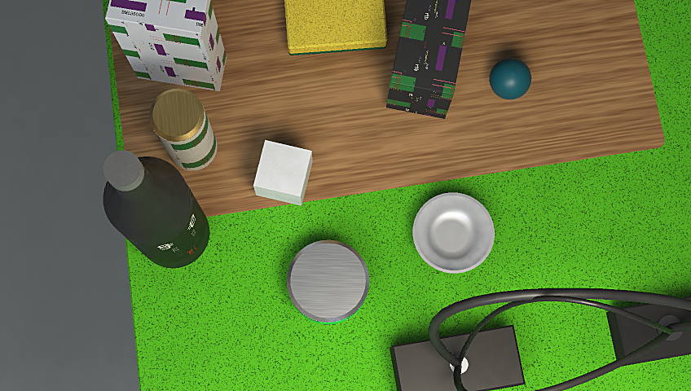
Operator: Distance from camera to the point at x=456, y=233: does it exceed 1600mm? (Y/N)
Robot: N
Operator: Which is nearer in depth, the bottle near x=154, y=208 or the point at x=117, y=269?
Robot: the bottle near x=154, y=208
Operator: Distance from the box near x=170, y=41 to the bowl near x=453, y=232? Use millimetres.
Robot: 357mm
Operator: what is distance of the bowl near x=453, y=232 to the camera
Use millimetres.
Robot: 1194mm
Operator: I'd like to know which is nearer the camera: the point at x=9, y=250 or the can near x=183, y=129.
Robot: the can near x=183, y=129
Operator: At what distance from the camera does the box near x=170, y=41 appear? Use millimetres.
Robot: 1083mm
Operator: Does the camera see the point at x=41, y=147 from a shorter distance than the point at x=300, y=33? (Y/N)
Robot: N
